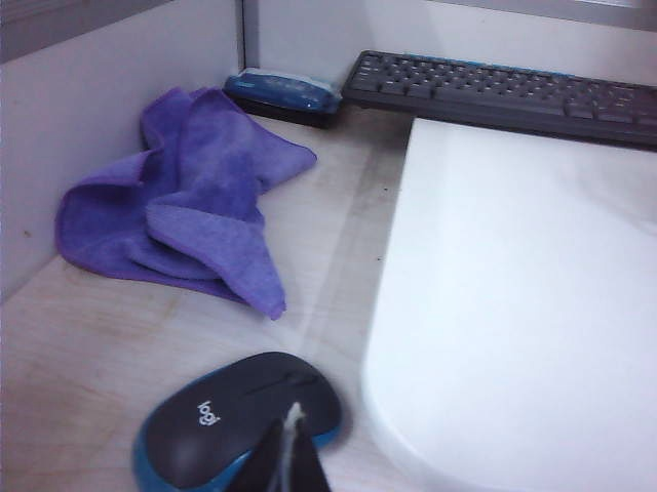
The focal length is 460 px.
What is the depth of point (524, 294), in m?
0.250
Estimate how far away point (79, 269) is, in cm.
31.7
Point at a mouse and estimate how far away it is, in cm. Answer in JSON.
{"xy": [237, 421], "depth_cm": 20.4}
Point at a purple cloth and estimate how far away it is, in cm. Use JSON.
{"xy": [186, 210], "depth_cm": 30.8}
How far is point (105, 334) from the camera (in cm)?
27.5
